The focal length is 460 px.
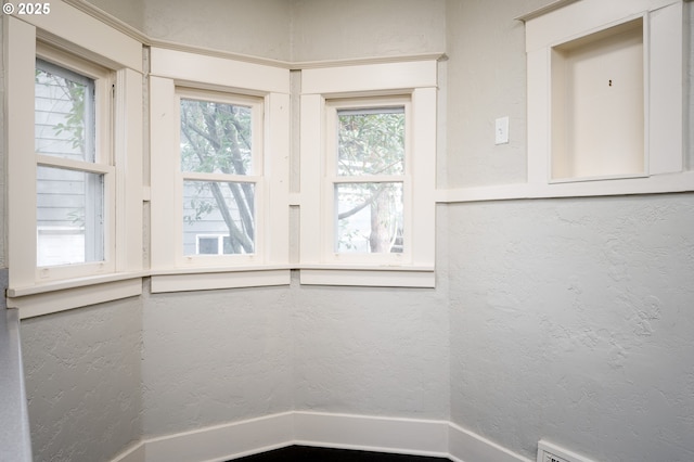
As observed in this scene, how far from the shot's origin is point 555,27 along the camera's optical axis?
2.14m

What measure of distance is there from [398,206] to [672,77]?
4.87 ft

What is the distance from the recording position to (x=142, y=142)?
2.49 m

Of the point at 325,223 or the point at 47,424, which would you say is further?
the point at 325,223

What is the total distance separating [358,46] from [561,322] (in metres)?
1.89

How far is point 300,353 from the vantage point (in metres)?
2.88

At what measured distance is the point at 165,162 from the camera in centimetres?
255

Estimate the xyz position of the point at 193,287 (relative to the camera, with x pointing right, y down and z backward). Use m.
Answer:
(-0.86, 0.32, -2.61)

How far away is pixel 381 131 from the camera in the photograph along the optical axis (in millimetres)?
2865

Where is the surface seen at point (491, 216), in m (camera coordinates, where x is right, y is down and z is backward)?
(0.77, -0.08, -2.47)

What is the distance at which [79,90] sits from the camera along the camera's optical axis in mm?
2248

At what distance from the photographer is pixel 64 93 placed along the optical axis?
2164mm

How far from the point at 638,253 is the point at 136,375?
246 cm

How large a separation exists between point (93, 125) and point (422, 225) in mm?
1824

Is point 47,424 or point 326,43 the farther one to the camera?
point 326,43

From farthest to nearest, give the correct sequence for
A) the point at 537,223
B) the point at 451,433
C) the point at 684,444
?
the point at 451,433 > the point at 537,223 > the point at 684,444

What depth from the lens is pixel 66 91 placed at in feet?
7.14

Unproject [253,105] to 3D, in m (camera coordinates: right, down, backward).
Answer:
(-0.57, -0.77, -2.84)

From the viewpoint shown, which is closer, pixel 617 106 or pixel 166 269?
pixel 617 106

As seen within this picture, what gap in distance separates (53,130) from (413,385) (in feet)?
7.52

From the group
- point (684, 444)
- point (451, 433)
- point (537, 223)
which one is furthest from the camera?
point (451, 433)

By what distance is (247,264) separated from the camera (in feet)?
9.21

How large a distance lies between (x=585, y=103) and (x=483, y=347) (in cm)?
133
